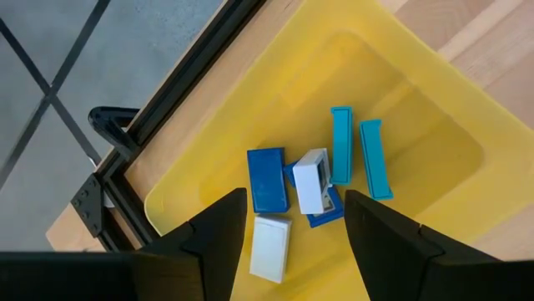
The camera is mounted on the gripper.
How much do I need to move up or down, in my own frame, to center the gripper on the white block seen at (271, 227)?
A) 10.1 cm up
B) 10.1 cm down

B

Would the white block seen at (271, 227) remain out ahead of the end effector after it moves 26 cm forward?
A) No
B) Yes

A

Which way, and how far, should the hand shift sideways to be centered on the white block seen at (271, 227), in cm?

0.9 cm left

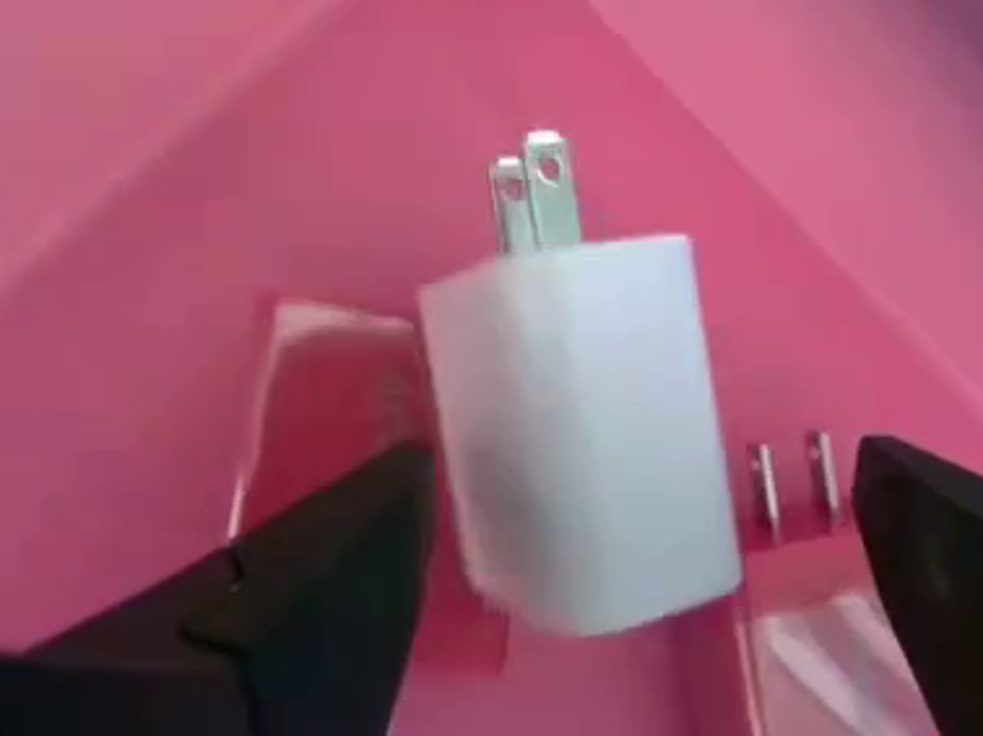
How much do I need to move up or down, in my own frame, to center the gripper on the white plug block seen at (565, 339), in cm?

2.0 cm up

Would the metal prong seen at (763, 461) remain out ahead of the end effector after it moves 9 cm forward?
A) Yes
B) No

B

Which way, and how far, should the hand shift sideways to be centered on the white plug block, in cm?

1.2 cm left

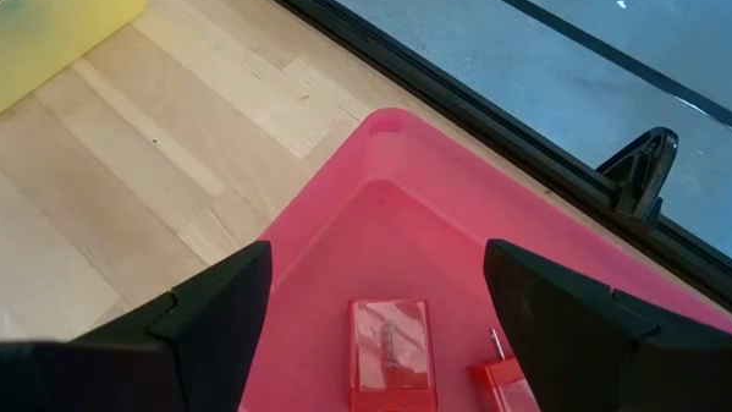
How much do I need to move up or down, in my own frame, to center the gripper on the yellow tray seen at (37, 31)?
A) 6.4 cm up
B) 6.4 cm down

A

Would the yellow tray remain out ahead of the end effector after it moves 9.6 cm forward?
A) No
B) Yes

B

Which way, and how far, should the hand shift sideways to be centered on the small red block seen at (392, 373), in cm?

1.3 cm right

